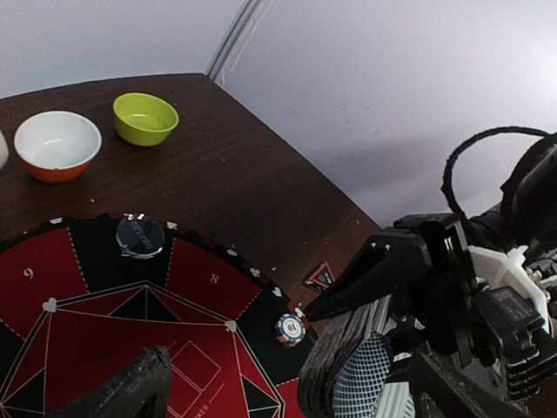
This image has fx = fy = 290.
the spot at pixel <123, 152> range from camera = 402 mm.
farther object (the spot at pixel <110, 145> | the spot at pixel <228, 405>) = The spot at pixel <110, 145>.
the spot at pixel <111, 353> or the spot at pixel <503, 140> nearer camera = The spot at pixel <111, 353>.
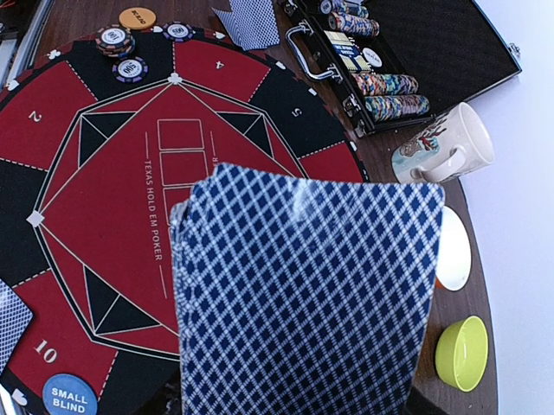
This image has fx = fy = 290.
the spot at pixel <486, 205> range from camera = 485 mm.
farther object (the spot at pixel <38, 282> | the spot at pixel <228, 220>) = The spot at pixel <38, 282>.
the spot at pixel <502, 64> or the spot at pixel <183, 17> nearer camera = The spot at pixel <183, 17>.
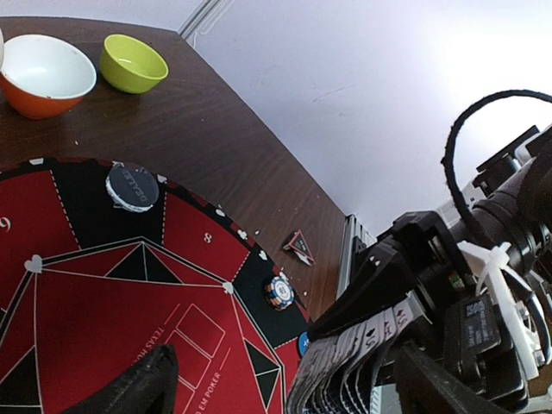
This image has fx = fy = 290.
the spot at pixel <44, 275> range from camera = 166 mm.
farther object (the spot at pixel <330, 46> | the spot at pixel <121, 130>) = The spot at pixel <330, 46>.
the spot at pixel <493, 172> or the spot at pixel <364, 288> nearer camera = The spot at pixel <364, 288>.
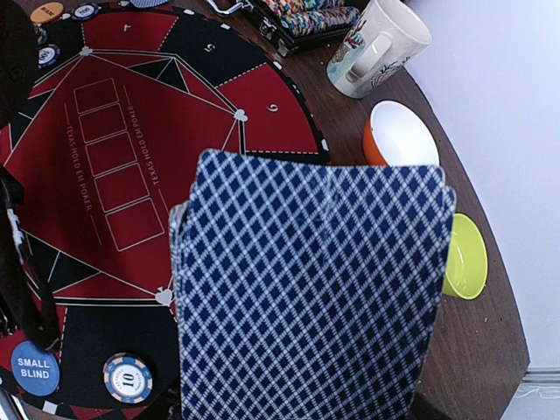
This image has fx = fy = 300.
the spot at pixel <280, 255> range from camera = 66 mm.
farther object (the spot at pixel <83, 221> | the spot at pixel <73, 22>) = The spot at pixel <73, 22>.
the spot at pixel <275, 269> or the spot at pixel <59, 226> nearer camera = The spot at pixel <275, 269>.
